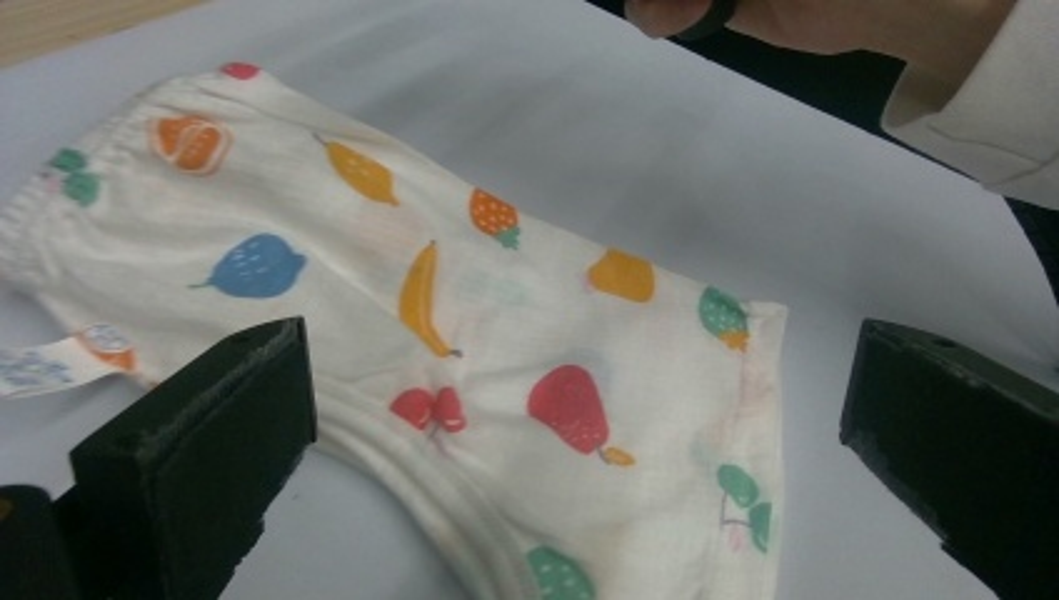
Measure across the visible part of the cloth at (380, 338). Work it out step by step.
Actual span ≈ 27.6 cm
Edges: (30, 179), (780, 520)
Apparent span = √((780 − 30)² + (520 − 179)²) = 824 px
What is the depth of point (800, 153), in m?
0.342
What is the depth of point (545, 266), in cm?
23.3
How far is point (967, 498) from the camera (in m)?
0.070
